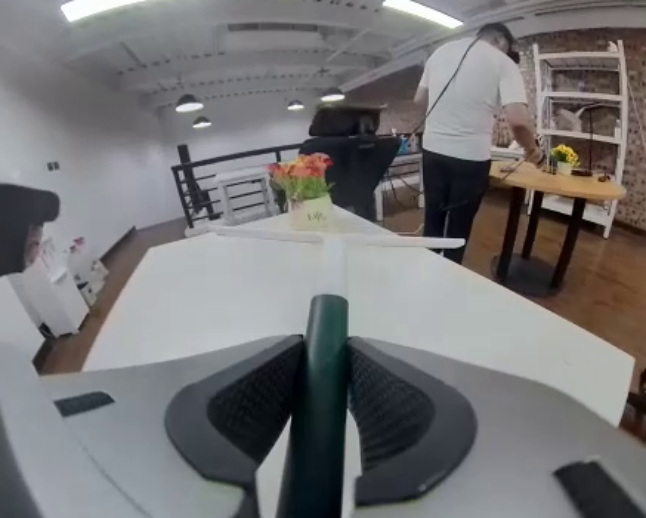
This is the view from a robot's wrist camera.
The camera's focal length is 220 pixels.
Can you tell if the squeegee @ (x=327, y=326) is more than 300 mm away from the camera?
No.

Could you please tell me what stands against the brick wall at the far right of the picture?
It is a white shelving unit.

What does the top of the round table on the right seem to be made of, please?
It seems to be made of wood.

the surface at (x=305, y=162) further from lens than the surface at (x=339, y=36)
No.

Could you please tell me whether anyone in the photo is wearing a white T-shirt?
Yes, someone is.

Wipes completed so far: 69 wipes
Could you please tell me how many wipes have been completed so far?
69 wipes

